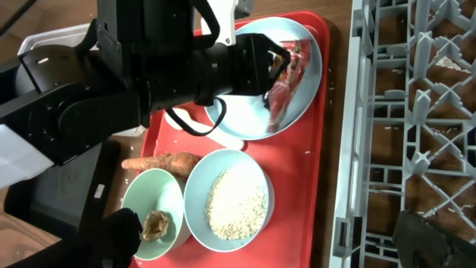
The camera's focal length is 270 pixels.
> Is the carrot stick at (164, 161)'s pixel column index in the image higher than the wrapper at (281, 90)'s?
no
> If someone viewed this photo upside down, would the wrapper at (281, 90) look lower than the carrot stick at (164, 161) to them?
yes
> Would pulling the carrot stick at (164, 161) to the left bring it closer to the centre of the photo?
no
